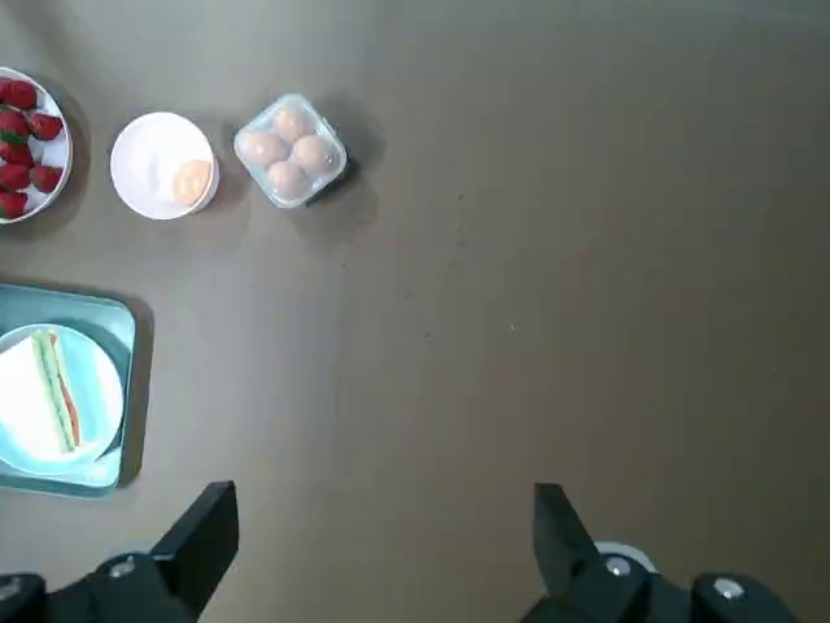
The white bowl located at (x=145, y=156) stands 1.1 inches high.
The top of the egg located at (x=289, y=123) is 2.0 inches above the work surface.
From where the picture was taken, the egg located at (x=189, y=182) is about 23.0 inches away.
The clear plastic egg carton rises 2.2 inches from the work surface.
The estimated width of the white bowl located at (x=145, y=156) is 4.7 inches.
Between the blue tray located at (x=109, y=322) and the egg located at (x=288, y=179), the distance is 11.5 inches.
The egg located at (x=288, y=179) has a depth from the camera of 21.9 inches.
